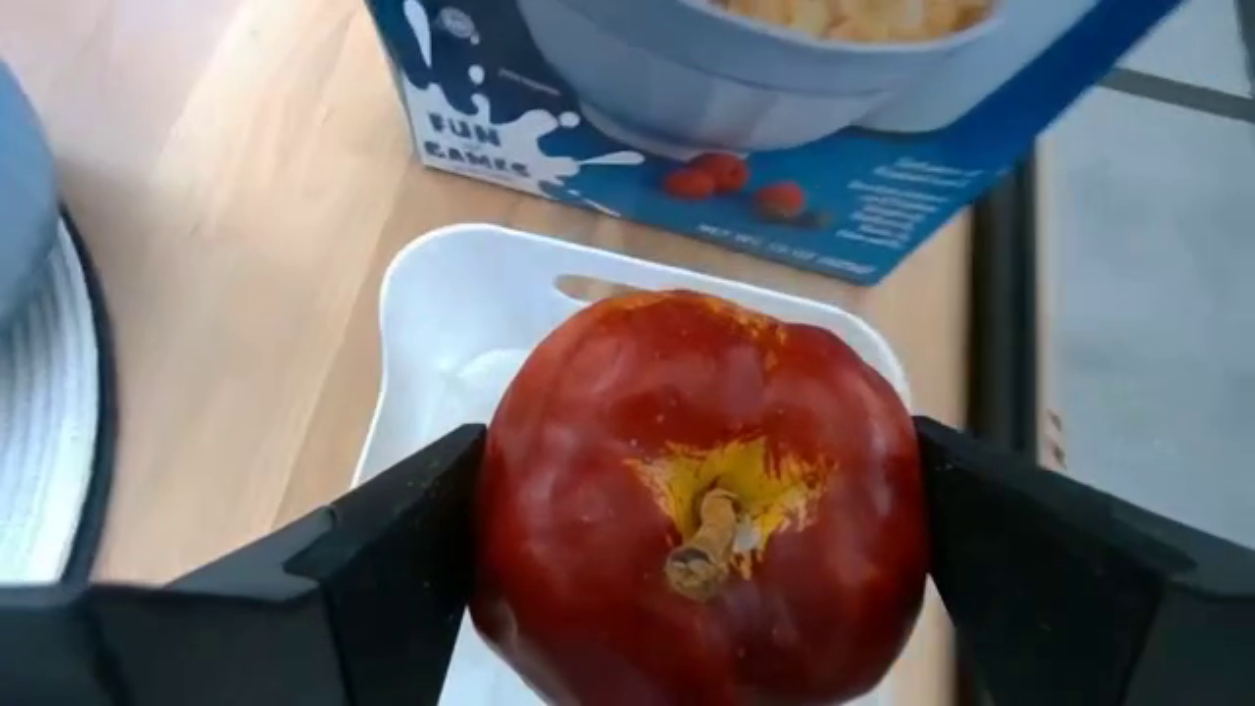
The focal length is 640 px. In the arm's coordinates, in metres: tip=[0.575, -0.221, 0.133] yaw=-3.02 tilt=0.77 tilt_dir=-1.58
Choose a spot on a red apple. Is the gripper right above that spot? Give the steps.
Red apple: at (701, 528)
Where the gripper would land: (687, 457)
Offset right in the picture ≈ -0.005 m (measured parallel to the ground, though from here the point appears right of the landing spot)
Offset up in the picture ≈ -0.016 m
Picture right, in the arm's axes = (cos(yaw), sin(yaw)) = (cos(-3.02), sin(-3.02)) = (-0.993, -0.121)
Picture up, in the arm's axes = (-sin(yaw), cos(yaw)) = (0.121, -0.993)
Move = offset right × picture right + offset up × picture up = -0.005 × (-0.993, -0.121) + (-0.016) × (0.121, -0.993) = (0.003, 0.016) m
Goal = tip + move = (0.575, -0.221) + (0.003, 0.016) = (0.578, -0.205) m
Distance to move = √(0.003² + 0.016²) = 0.016 m
Lined up (within 0.02 m)? 0.016 < 0.02, so yes
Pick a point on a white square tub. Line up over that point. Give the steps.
White square tub: at (450, 312)
Where the gripper would land: (687, 457)
Offset right in the picture ≈ -0.055 m
Offset up in the picture ≈ 0.060 m
Picture right, in the arm's axes = (cos(yaw), sin(yaw)) = (cos(-3.02), sin(-3.02)) = (-0.993, -0.121)
Picture up, in the arm's axes = (-sin(yaw), cos(yaw)) = (0.121, -0.993)
Move = offset right × picture right + offset up × picture up = -0.055 × (-0.993, -0.121) + 0.060 × (0.121, -0.993) = (0.062, -0.053) m
Goal = tip + move = (0.575, -0.221) + (0.062, -0.053) = (0.637, -0.274) m
Distance to move = √(0.062² + (-0.053)²) = 0.082 m
Already lined up (within 0.02 m)? 0.082 ≥ 0.02, so no
